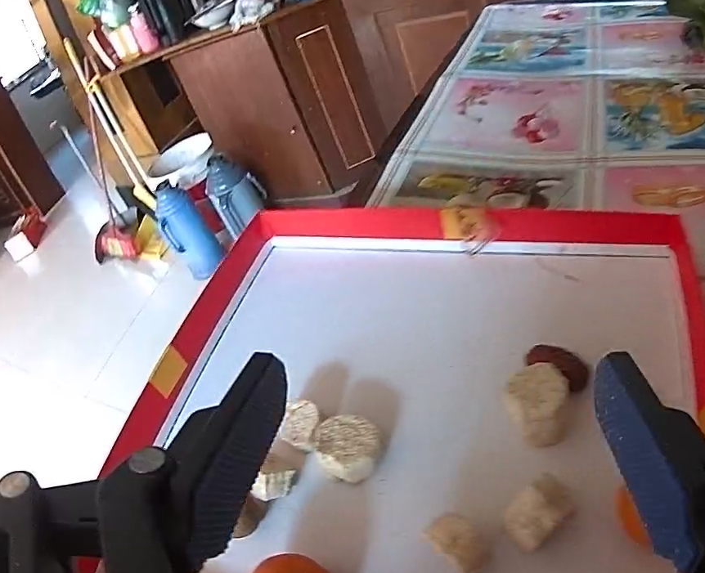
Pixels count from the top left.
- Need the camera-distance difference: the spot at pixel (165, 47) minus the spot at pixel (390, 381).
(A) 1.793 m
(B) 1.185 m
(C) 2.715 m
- B
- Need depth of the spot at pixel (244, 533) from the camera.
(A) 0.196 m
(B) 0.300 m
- A
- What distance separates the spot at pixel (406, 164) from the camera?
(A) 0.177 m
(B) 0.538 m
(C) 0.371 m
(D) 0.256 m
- C
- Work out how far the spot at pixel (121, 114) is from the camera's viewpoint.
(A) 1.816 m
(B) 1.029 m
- A
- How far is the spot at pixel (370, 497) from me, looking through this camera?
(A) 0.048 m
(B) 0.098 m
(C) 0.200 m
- C
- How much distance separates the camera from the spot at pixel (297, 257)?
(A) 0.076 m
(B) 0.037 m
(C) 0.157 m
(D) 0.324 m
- D
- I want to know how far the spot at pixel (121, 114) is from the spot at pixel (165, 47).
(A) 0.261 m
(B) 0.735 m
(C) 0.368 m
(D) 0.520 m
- D
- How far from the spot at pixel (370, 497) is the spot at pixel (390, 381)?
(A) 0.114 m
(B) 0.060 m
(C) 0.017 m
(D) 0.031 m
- B
